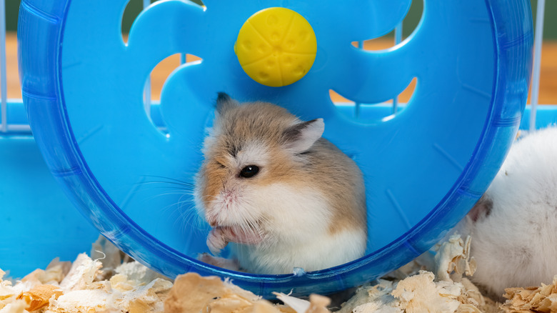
What's the distance to point <77, 102> from the camera position, in mm? Say it as you would aloud.
Two hundred forty-one millimetres
What's the distance to the wood shaving at pixel <454, 259> from the camera position, in mm? Say it as you would aloud.
Two hundred forty-four millimetres
What's the distance to point <409, 196> from the camera position, in mm? Say it as you would aloud.
Two hundred fifty-five millimetres
What's the distance to point <238, 204> from the camera position, in mm? Say it as you would aloud.
Two hundred twenty-four millimetres
What's the distance to point <428, 28> from the camera position, in mm? Say it as you would aloud.
Two hundred fifty-one millimetres
How far from the wood shaving at pixel <454, 259> is point <409, 196>, in mm? Say it as you would aloud.
Twenty-five millimetres
